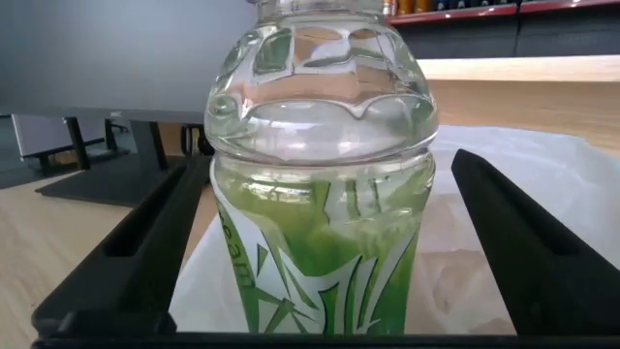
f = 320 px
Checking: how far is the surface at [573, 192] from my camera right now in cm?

16.6

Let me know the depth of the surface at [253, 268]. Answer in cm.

8.4

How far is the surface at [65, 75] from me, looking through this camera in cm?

47.3

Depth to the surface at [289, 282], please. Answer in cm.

8.1

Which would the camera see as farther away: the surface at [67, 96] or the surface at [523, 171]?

surface at [67, 96]

